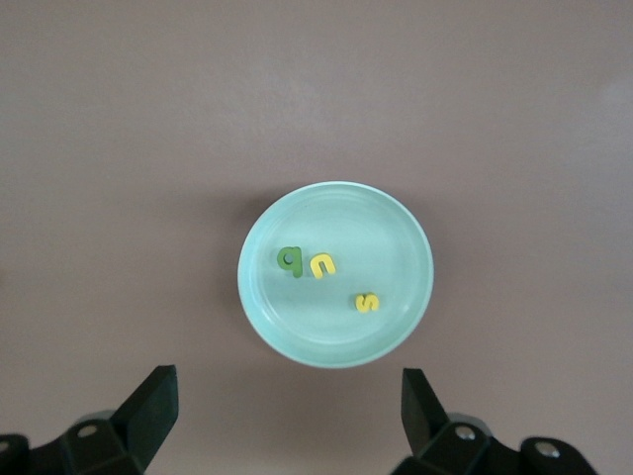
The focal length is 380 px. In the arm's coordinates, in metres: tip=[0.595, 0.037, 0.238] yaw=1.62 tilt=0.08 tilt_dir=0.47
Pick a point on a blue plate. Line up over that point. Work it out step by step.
Blue plate: at (307, 316)
Where the gripper would land: (298, 253)
Gap right in the image ≈ 0.007 m
Gap up in the image ≈ -0.071 m
Image right, in the arm's axes = (cos(yaw), sin(yaw)) = (cos(1.62), sin(1.62)) = (-0.049, 0.999)
Image up, in the arm's axes = (-sin(yaw), cos(yaw)) = (-0.999, -0.049)
Move = gap right × image right + gap up × image up = 0.007 × (-0.049, 0.999) + (-0.071) × (-0.999, -0.049) = (0.071, 0.010) m
Goal = tip + move = (0.595, 0.037) + (0.071, 0.010) = (0.666, 0.047) m
Length of the move = √(0.071² + 0.010²) = 0.072 m
Lined up before moving (within 0.02 m)? 0.072 ≥ 0.02, so no
